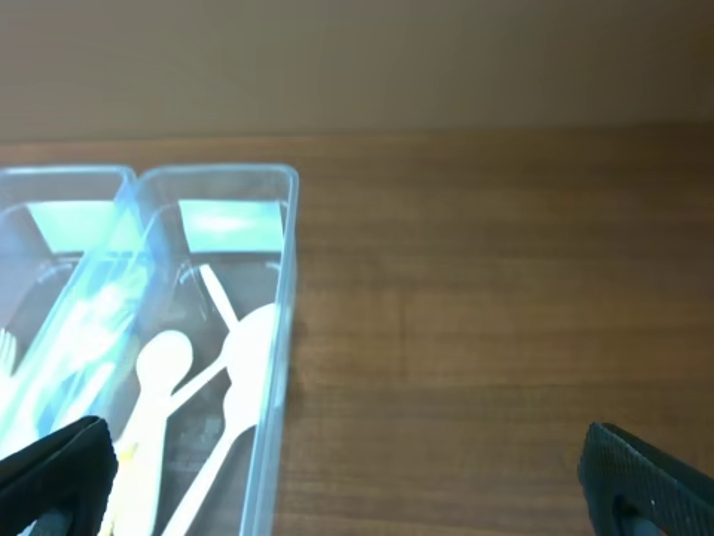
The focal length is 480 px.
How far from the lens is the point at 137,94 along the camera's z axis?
0.600 m

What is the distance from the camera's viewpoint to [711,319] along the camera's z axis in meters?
0.408

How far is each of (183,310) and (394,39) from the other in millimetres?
393

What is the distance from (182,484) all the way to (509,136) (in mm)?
546

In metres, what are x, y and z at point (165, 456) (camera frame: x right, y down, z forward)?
(-0.128, 0.126, 0.319)

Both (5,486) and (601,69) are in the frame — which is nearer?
(5,486)

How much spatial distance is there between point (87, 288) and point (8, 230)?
0.111 meters

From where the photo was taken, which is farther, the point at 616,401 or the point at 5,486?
the point at 616,401

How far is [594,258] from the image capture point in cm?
46.2

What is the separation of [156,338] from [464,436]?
9.70 inches

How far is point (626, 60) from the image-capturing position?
59.3cm

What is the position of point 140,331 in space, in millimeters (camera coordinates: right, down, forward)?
(-180, 53, 396)

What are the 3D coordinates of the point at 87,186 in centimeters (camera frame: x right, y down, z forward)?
(-23.1, -6.9, 40.5)

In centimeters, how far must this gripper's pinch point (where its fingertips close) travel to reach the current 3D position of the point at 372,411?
26.0

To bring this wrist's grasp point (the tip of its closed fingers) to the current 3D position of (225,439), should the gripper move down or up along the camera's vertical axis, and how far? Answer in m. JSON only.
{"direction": "down", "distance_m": 0.082}

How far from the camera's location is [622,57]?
0.590 m

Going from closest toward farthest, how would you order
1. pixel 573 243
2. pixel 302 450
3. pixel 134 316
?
1. pixel 302 450
2. pixel 134 316
3. pixel 573 243

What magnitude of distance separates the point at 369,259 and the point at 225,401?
188 mm

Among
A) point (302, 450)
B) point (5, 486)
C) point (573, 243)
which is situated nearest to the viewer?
point (5, 486)

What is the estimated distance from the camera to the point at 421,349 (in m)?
0.386

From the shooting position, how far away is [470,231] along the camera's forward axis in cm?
49.2

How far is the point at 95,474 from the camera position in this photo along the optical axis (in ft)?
0.288

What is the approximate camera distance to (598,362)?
376 mm

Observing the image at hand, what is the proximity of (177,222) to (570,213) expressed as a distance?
39.5 centimetres

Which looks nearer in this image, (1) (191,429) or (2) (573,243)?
(1) (191,429)

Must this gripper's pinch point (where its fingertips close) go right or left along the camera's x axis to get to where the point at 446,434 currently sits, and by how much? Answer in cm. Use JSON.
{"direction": "right", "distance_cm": 6.4}

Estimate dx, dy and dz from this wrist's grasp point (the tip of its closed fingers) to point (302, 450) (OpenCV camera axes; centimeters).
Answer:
(-3.5, 8.8, 23.0)
